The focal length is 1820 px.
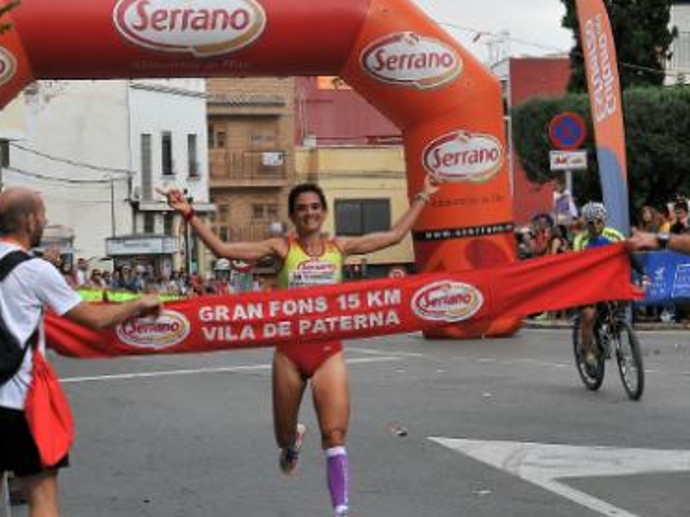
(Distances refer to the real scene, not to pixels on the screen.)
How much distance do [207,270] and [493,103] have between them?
51.2 m

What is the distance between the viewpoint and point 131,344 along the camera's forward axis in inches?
325

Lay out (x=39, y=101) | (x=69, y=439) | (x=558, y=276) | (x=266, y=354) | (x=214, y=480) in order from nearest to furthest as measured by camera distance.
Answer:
1. (x=69, y=439)
2. (x=558, y=276)
3. (x=214, y=480)
4. (x=266, y=354)
5. (x=39, y=101)

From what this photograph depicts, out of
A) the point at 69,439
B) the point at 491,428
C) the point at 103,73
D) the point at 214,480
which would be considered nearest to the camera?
the point at 69,439

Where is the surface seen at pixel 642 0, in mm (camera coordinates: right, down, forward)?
(7621, -6599, 46209)

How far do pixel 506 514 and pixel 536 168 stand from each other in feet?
128

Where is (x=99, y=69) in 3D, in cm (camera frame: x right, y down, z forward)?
(-244, -188, 1822)

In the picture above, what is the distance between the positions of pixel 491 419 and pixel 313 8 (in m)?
5.73

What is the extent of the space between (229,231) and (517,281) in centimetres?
7107

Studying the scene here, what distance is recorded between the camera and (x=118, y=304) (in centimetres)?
808

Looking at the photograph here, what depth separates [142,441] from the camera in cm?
1360

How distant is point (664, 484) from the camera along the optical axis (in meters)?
10.7

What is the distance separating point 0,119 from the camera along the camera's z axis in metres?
47.3

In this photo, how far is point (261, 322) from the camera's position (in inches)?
341

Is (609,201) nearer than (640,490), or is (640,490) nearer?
(640,490)

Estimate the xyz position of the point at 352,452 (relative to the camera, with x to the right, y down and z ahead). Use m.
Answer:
(0.05, 1.32, 12.44)

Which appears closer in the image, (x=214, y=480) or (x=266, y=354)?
(x=214, y=480)

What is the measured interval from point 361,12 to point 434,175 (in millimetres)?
3254

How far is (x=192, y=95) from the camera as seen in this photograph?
7217cm

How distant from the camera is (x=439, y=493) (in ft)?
34.9

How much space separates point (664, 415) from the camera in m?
14.3

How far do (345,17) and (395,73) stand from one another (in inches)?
64.7

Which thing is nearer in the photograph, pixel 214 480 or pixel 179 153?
pixel 214 480
